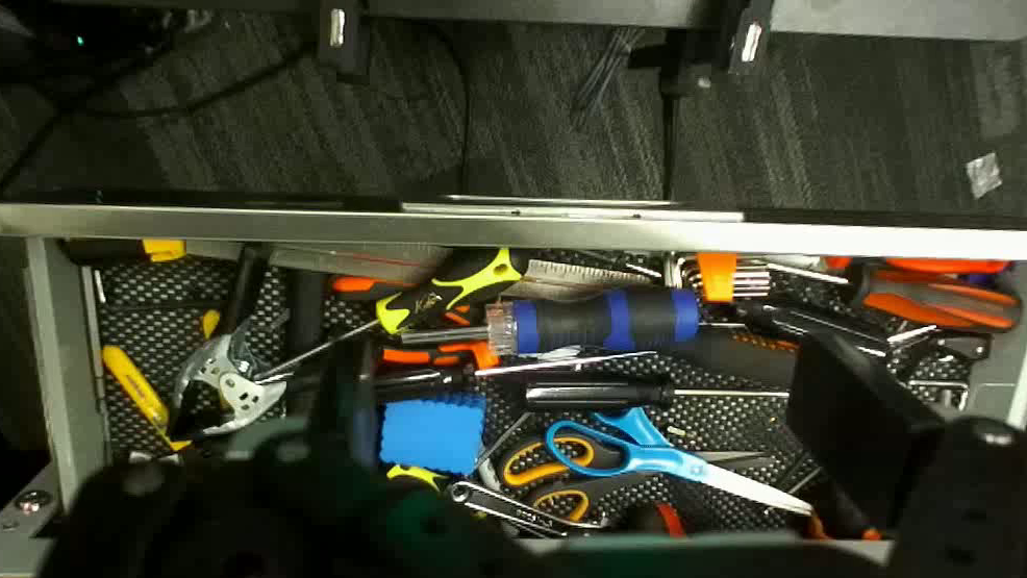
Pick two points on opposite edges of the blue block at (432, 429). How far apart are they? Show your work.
Real size ≈ 5.2 cm
Edge pixels: (428, 469), (436, 398)
Apparent size = √((436 − 428)² + (469 − 398)²) = 71 px
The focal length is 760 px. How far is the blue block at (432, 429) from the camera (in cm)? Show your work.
Depth = focal length × real size ÷ apparent size = 760 × 5.2 ÷ 71 = 55.7 cm
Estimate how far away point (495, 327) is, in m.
0.507
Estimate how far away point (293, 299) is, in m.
0.505
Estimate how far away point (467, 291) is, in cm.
50.3
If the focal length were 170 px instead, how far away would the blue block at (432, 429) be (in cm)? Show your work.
Depth = focal length × real size ÷ apparent size = 170 × 5.2 ÷ 71 = 12.5 cm
